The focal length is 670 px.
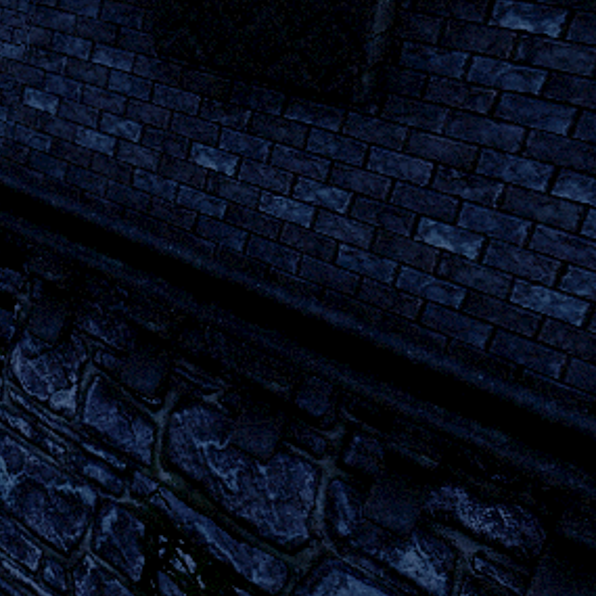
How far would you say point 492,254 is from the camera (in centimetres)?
385

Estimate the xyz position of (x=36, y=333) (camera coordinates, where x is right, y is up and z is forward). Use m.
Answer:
(-2.23, -0.30, 5.46)

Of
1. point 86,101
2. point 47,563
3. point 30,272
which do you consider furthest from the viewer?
point 47,563

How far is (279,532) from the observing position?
5.25 meters

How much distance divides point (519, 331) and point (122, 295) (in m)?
2.95

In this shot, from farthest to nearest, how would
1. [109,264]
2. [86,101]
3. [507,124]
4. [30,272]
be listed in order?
1. [30,272]
2. [109,264]
3. [86,101]
4. [507,124]

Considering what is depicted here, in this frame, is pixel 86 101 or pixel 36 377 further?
pixel 36 377

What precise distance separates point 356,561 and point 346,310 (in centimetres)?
196

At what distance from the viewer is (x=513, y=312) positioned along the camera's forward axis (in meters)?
3.88

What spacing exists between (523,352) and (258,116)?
2.00 m

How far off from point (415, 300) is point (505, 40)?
147 centimetres

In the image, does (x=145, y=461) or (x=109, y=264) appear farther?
(x=145, y=461)

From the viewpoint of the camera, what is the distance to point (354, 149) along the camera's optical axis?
396 centimetres

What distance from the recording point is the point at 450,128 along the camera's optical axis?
377 centimetres

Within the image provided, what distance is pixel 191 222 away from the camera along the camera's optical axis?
174 inches

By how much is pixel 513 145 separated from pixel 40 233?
338 centimetres

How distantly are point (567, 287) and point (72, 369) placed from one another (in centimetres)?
387

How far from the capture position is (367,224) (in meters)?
4.03

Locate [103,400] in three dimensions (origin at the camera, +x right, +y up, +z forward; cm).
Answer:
(-167, -85, 560)

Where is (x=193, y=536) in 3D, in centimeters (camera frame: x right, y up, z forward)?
(-88, -187, 554)

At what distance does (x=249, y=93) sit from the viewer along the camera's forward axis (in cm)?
409

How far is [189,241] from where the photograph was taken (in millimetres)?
4449

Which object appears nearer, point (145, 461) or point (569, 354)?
point (569, 354)
